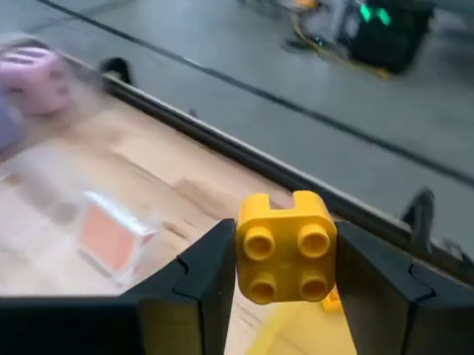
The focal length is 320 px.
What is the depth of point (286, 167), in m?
0.47
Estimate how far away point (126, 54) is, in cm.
256.1
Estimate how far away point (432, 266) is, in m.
0.39
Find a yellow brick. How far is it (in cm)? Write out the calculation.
Pixel: (284, 237)
Endpoints: (284, 209), (289, 299)
Size in pixels = √((289 − 284)² + (299 − 209)²) = 90 px
Physical size ≈ 2.9 cm
Depth = focal length × physical size / size in pixels = 320 × 2.9 / 90 = 10.3 cm
